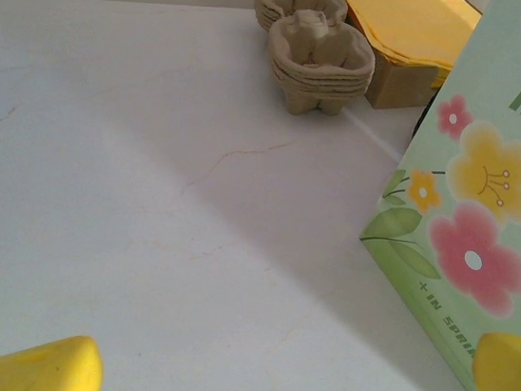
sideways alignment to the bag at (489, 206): right by 109 millimeters
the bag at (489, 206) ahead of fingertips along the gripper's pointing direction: 111 millimeters
